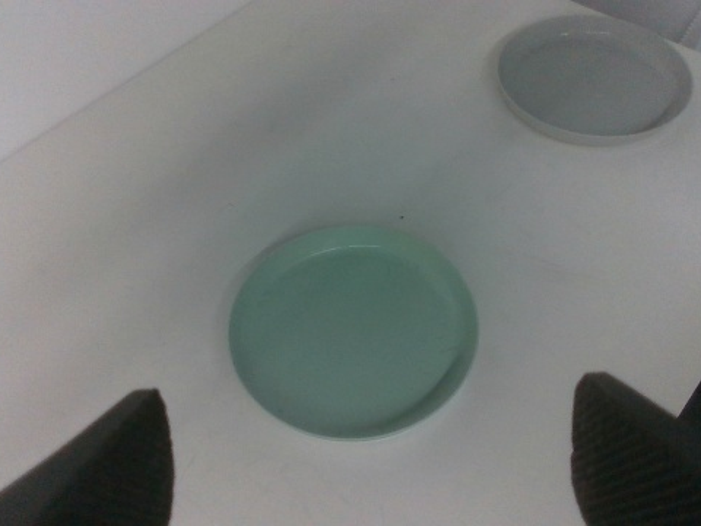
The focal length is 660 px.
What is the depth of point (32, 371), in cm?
52.0
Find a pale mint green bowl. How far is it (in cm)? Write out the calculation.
Position in the image: (352, 330)
Opposite edges: (230, 332), (476, 332)
Apparent size = 476 - 230 = 246 px
Real size ≈ 18.7 cm
Depth = focal length × real size / apparent size = 660 × 18.7 / 246 = 50.2 cm
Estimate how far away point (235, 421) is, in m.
0.482
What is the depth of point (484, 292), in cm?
53.5
